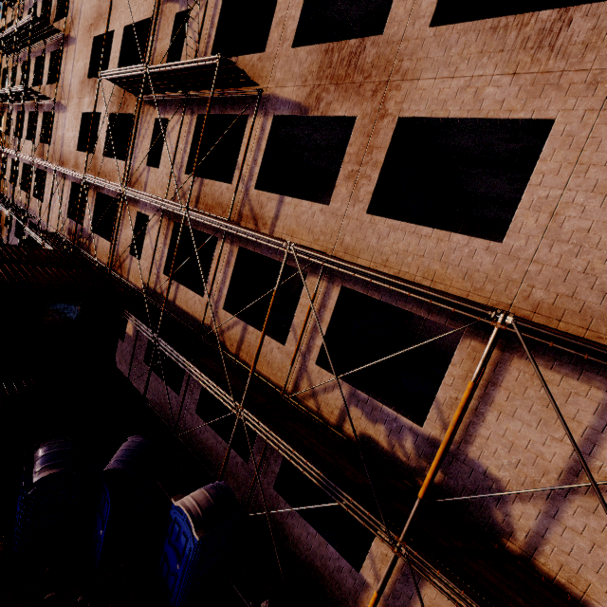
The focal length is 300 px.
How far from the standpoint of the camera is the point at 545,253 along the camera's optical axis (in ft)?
17.3

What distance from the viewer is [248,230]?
7.08m

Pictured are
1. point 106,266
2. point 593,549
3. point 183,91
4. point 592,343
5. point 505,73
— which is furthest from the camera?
point 106,266

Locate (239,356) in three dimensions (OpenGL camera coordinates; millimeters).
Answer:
(-2042, -1679, -9680)

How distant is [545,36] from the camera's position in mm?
5328

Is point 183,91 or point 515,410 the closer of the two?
point 515,410

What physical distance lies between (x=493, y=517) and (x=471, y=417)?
180cm

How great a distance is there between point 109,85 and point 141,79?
6.63 meters

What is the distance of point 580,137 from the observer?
5035 millimetres

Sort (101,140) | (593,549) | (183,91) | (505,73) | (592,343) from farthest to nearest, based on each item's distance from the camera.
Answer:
(101,140) → (183,91) → (505,73) → (593,549) → (592,343)

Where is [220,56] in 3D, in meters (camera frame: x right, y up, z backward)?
(-2.13, 6.34, -7.79)

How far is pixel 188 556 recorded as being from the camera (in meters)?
6.37

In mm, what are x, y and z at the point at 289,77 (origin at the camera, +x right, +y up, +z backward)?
(-394, 6481, -8695)

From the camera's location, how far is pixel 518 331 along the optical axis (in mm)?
4012

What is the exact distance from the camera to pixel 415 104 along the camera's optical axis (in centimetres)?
661

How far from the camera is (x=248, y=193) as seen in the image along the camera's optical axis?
9570mm

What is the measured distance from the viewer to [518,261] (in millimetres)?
5496

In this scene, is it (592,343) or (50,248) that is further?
(50,248)

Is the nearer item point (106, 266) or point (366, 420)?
point (366, 420)

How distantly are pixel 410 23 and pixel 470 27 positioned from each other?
4.55 ft

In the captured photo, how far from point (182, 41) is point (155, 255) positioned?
1004cm

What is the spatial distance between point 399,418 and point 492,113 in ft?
21.0

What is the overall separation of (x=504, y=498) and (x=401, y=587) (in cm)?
320
